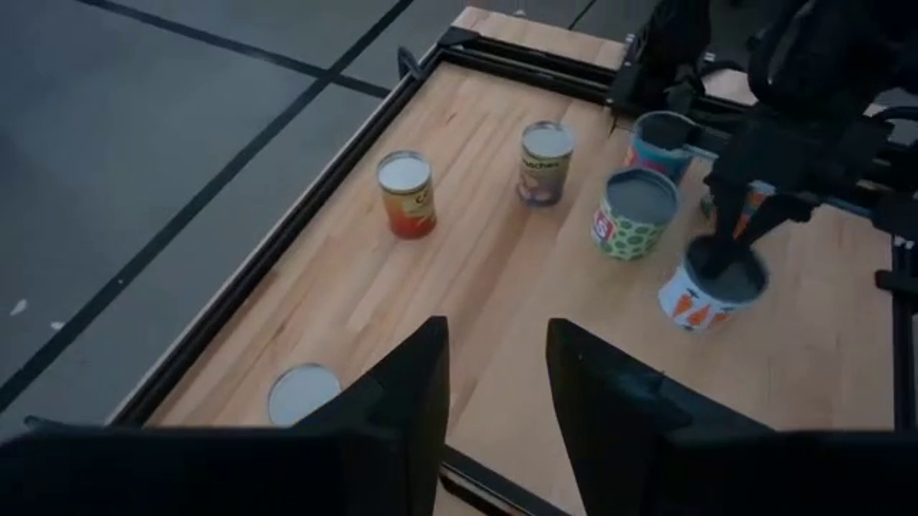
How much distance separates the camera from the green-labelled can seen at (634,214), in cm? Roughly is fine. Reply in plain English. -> The estimated depth of the green-labelled can seen at (634,214) from the camera is 39 cm.
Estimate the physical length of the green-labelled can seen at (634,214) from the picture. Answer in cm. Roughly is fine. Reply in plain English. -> At full length, the green-labelled can seen at (634,214) measures close to 8 cm.
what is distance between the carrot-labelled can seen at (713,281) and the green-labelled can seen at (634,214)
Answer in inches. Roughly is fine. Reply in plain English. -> The carrot-labelled can seen at (713,281) and the green-labelled can seen at (634,214) sit about 3 in from each other.
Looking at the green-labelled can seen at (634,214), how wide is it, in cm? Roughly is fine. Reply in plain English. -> The green-labelled can seen at (634,214) has a width of 6 cm.
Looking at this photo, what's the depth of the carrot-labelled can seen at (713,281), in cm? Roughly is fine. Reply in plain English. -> The range from the camera to the carrot-labelled can seen at (713,281) is 36 cm.
